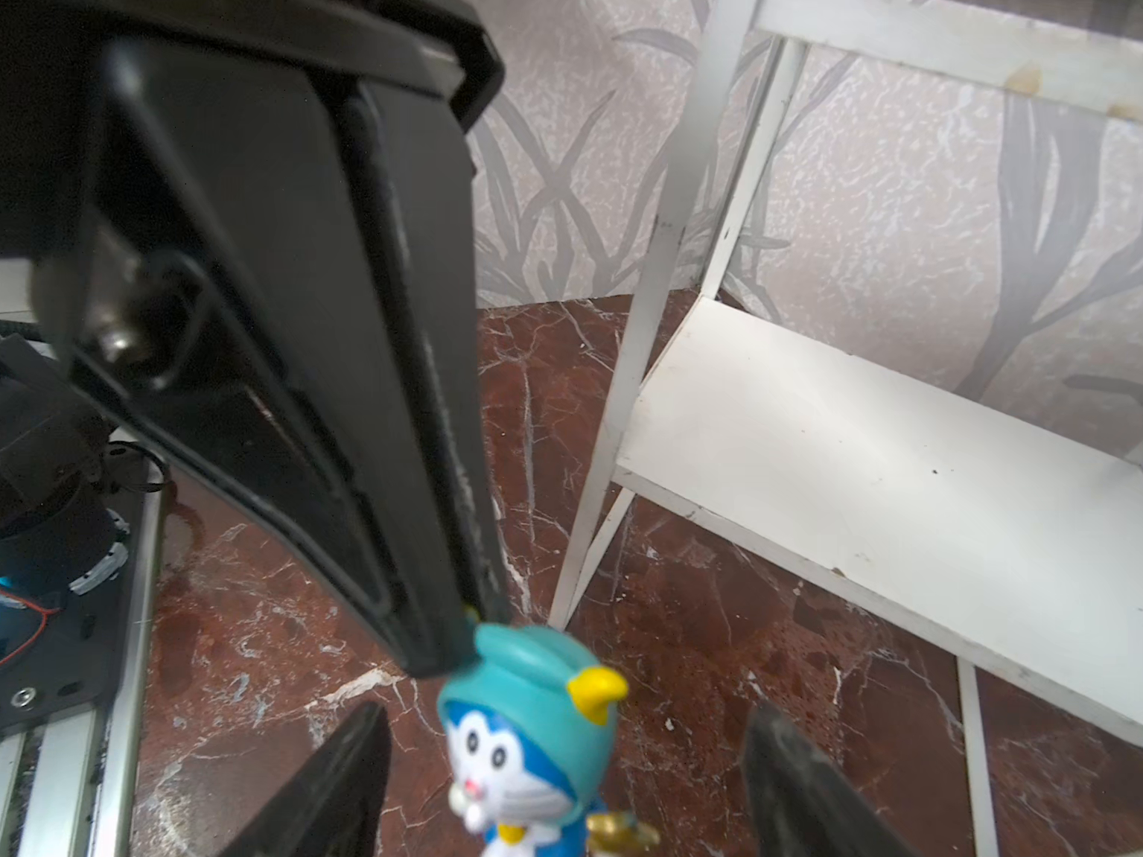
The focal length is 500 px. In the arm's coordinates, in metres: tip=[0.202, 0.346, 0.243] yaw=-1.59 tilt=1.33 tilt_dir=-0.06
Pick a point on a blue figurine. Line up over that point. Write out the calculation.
Blue figurine: at (529, 730)
Spot straight below the gripper: (554, 724)
Error right in the image ≈ -0.007 m
Error up in the image ≈ -0.011 m
Image right, in the arm's axes = (cos(yaw), sin(yaw)) = (cos(-1.59), sin(-1.59)) = (-0.019, -1.000)
Image up, in the arm's axes = (-sin(yaw), cos(yaw)) = (1.000, -0.019)
Move = error right × image right + error up × image up = -0.007 × (-0.019, -1.000) + (-0.011) × (1.000, -0.019) = (-0.011, 0.007) m
Goal = tip + move = (0.202, 0.346) + (-0.011, 0.007) = (0.191, 0.353) m
Distance to move = √((-0.011)² + 0.007²) = 0.013 m
Lined up already (within 0.02 m)? 0.013 < 0.02, so yes
